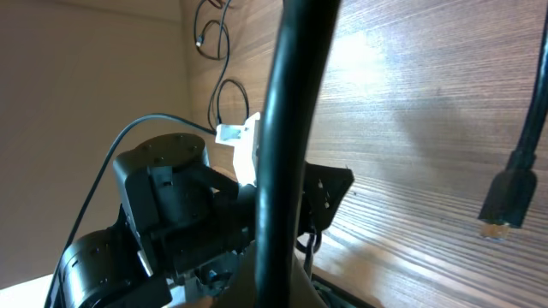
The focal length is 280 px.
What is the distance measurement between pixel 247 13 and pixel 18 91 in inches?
22.37

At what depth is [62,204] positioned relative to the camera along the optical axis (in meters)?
0.722

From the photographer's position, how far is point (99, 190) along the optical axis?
0.769m

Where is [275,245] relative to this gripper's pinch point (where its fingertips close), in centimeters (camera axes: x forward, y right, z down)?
(-3.6, 0.1, -1.5)

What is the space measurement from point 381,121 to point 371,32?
0.130 m

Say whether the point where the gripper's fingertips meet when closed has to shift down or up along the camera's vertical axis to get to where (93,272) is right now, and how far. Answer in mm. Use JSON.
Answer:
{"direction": "down", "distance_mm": 52}

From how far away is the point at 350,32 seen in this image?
427mm

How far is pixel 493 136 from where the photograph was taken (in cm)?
31.2

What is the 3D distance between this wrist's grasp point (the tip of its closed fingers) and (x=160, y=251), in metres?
0.165

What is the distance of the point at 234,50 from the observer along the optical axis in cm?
66.8

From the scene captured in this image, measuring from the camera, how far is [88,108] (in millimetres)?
732

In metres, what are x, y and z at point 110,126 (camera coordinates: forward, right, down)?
(0.766, -0.447, -0.076)

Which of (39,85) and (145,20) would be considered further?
(145,20)

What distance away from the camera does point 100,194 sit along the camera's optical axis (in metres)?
0.772

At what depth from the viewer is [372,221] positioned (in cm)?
45.3

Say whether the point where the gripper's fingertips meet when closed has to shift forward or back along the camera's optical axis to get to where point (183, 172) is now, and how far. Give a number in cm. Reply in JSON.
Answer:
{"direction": "forward", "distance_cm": 11.1}

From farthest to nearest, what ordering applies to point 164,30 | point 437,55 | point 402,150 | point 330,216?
1. point 164,30
2. point 402,150
3. point 437,55
4. point 330,216

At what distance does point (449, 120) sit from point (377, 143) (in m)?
0.103

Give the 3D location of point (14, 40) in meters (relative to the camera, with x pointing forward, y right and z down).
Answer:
(0.637, -0.592, -0.261)

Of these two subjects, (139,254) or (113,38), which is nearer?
(139,254)

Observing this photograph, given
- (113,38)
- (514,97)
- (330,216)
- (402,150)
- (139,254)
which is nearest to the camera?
(139,254)

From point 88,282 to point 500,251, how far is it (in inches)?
16.62

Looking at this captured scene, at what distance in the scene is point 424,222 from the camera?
388 mm

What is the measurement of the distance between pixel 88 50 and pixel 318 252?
759mm

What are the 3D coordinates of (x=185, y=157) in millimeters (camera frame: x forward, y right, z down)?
(207, -64, 3)

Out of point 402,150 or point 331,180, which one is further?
point 402,150

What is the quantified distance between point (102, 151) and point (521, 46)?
2.867ft
